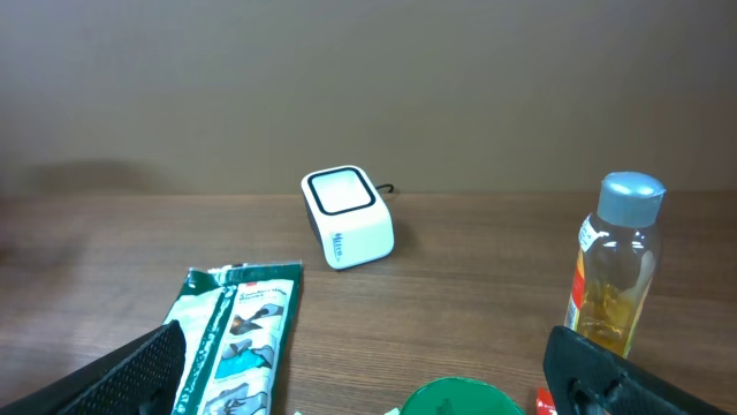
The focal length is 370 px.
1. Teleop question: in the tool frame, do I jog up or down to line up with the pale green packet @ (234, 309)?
Down
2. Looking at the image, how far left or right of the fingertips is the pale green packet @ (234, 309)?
Left: 134 mm
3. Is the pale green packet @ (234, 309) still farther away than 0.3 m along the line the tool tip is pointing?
Nope
